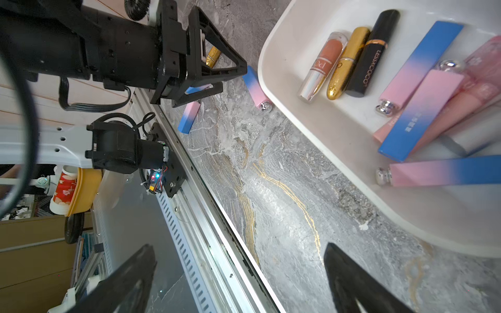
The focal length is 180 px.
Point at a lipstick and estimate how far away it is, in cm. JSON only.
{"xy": [376, 44], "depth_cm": 18.0}
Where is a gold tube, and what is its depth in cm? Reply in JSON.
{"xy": [213, 55], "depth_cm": 34.5}
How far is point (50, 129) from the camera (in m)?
0.269
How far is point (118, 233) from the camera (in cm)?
56.3
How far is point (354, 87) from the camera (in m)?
0.188
